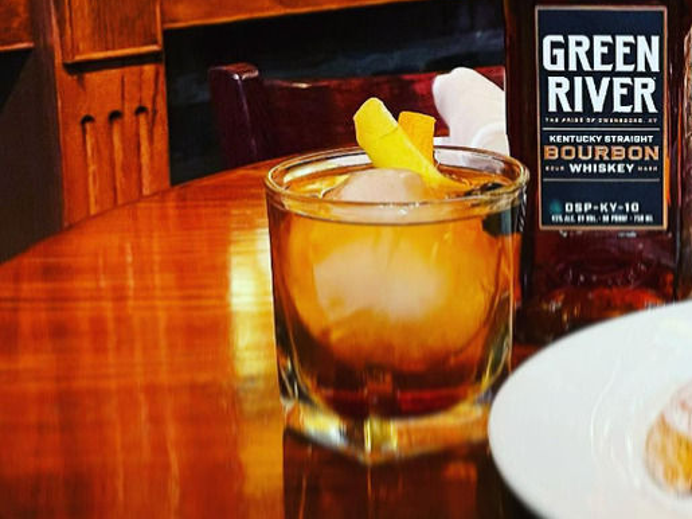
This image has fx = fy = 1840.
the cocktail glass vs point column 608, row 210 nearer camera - the cocktail glass
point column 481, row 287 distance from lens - 62.7 cm
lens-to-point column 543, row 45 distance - 71.8 cm
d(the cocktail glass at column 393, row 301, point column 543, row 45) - 15.1 cm
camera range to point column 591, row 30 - 71.3 cm
